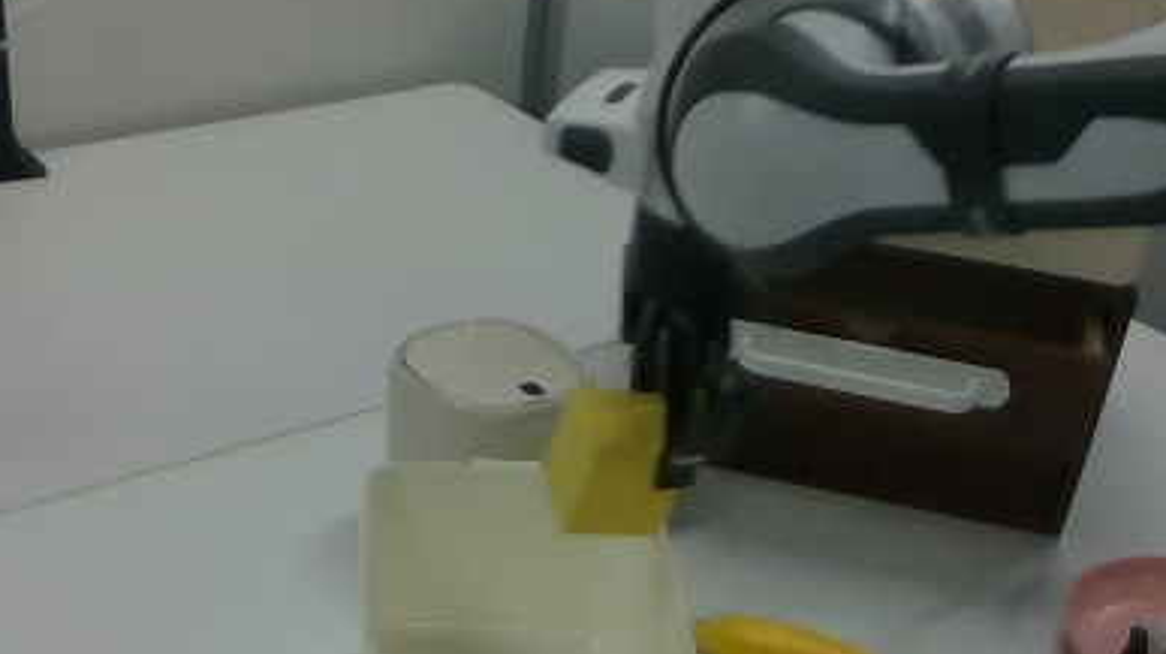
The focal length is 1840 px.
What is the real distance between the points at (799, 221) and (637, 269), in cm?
21.2
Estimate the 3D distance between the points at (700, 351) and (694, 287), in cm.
3.7
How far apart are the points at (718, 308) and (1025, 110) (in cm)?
28.3
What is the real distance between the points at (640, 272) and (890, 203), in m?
0.241
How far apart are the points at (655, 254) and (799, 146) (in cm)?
21.0
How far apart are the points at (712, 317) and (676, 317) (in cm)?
3.5
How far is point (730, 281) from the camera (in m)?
0.926
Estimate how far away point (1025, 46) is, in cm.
79.8
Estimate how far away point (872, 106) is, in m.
0.704
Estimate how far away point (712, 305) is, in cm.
93.5
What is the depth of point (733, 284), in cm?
92.9
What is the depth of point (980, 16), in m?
0.781
